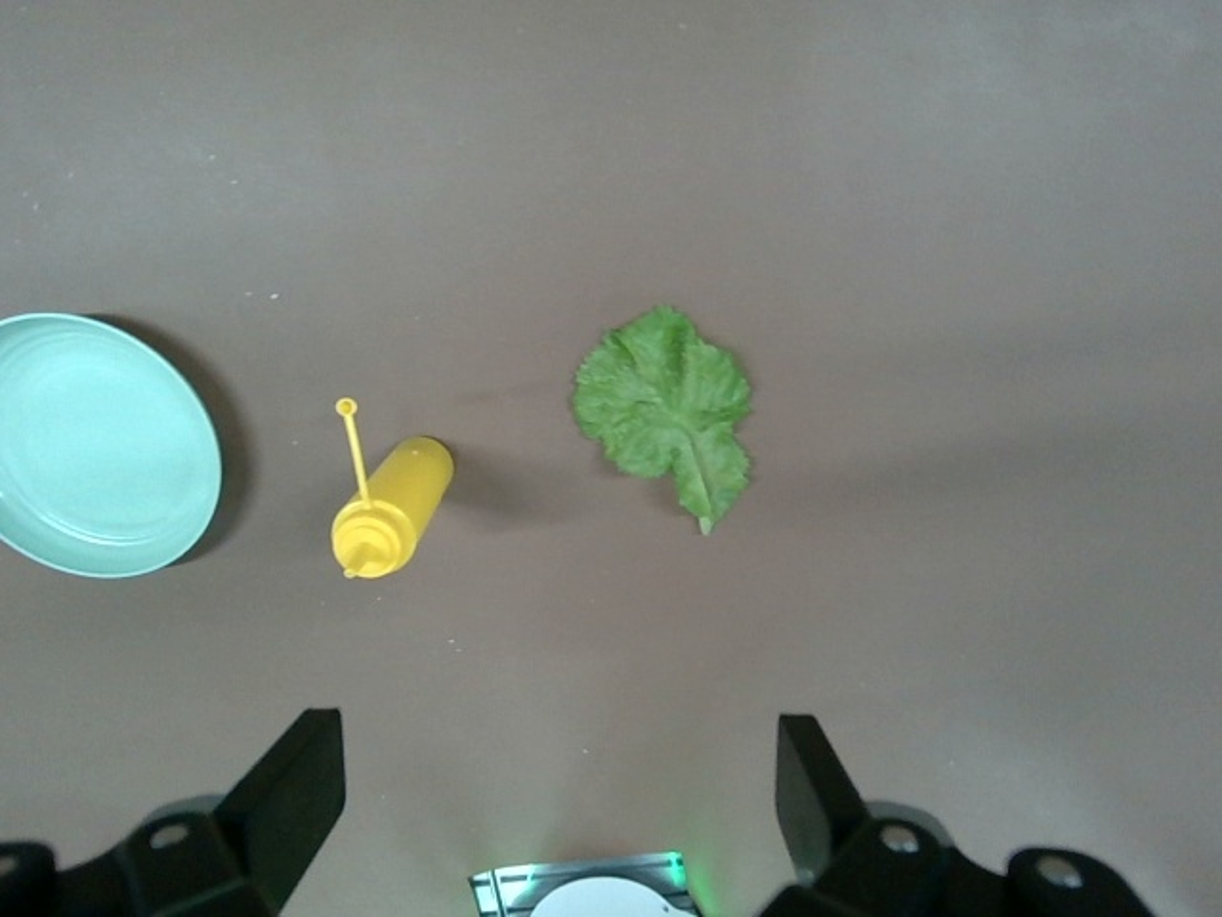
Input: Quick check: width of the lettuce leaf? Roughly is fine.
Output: 14 centimetres or so.
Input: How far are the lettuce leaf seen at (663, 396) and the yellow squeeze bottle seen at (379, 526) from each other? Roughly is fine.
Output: Estimated: 22 centimetres.
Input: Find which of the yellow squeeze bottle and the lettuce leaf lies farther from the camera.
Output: The lettuce leaf is further.
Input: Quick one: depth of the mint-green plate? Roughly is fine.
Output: Approximately 54 centimetres.
